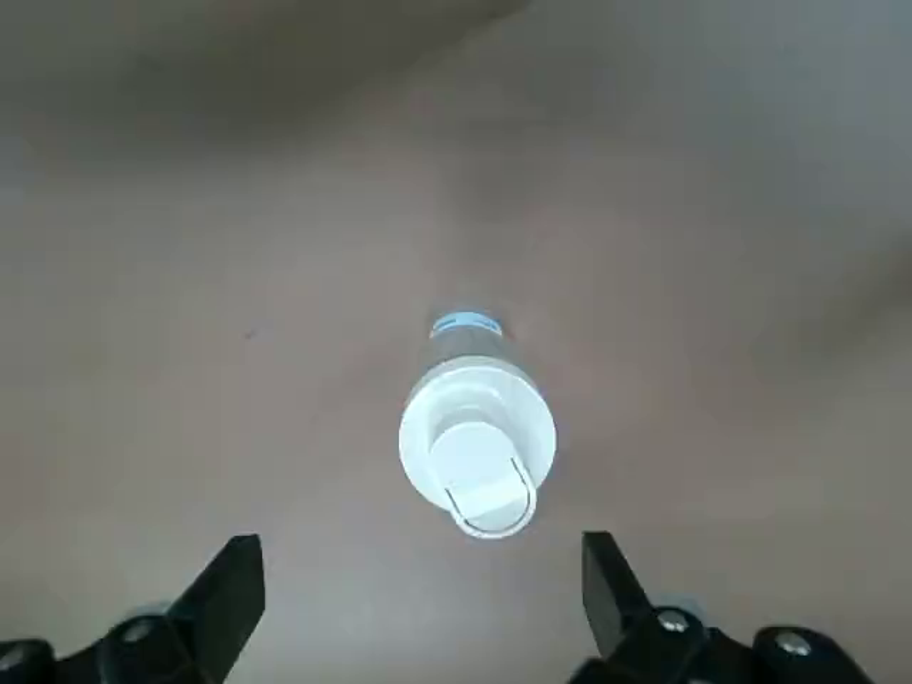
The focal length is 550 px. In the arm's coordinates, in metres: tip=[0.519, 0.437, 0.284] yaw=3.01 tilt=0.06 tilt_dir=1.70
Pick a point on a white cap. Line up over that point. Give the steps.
White cap: pixel (476, 431)
Going straight down, the gripper lands at: (433, 472)
Gap right in the picture ~ 0.015 m
Gap up in the picture ~ 0.024 m
Picture right, in the arm's axes = (cos(yaw), sin(yaw)) = (cos(3.01), sin(3.01)) = (-0.991, 0.131)
Picture up, in the arm's axes = (-sin(yaw), cos(yaw)) = (-0.131, -0.991)
Move = gap right * picture right + gap up * picture up = 0.015 * (-0.991, 0.131) + 0.024 * (-0.131, -0.991) = (-0.018, -0.022) m
Goal = tip + move = (0.519, 0.437) + (-0.018, -0.022) = (0.501, 0.415) m
Distance to move = sqrt((-0.018)**2 + (-0.022)**2) = 0.028 m
Already lined up (within 0.02 m)? 0.028 >= 0.02, so no
